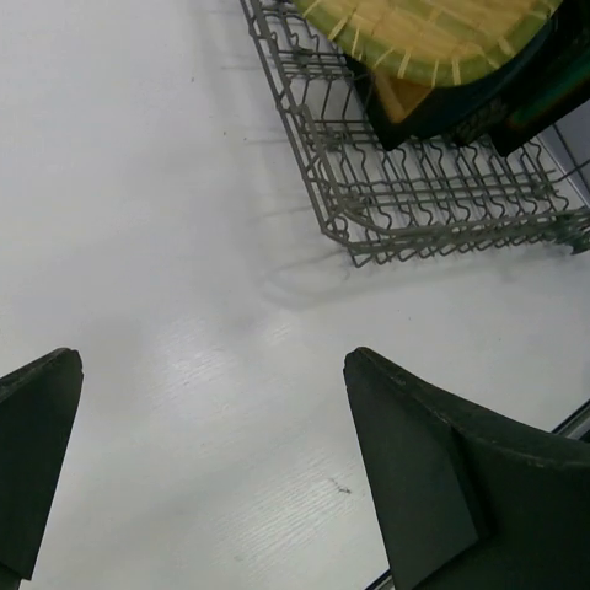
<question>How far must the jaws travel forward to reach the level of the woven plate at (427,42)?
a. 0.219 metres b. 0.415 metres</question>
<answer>a</answer>
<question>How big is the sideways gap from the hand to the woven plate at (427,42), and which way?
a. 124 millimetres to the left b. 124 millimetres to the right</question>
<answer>b</answer>
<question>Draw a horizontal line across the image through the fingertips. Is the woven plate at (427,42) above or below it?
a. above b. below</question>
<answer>a</answer>
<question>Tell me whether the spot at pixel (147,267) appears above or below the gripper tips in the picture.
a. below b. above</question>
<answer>b</answer>
